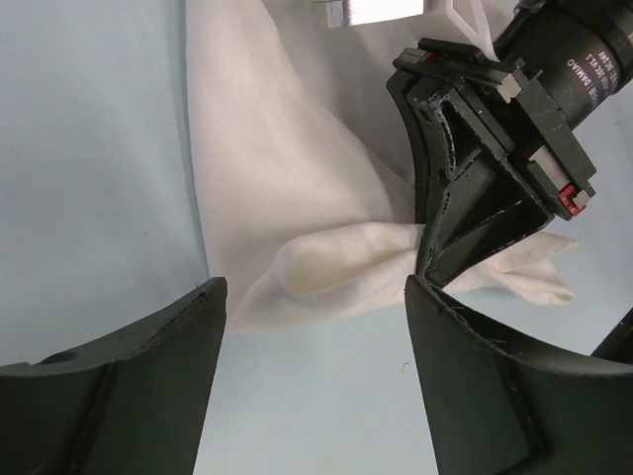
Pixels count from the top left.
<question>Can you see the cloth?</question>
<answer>yep</answer>
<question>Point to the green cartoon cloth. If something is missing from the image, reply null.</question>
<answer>null</answer>
